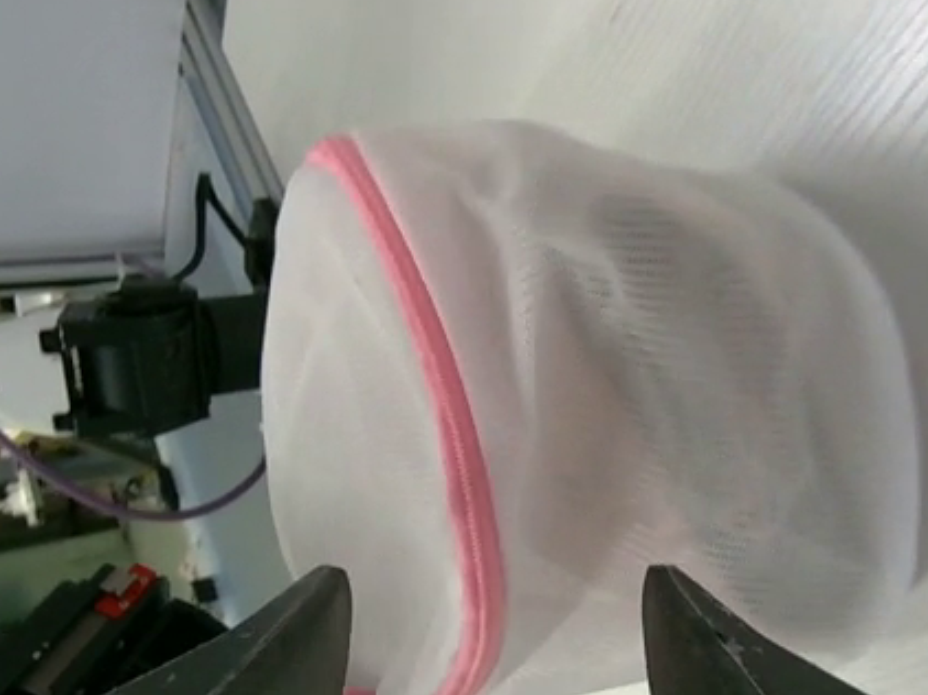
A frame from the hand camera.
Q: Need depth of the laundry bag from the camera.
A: 0.163 m
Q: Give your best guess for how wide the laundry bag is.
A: 0.167 m
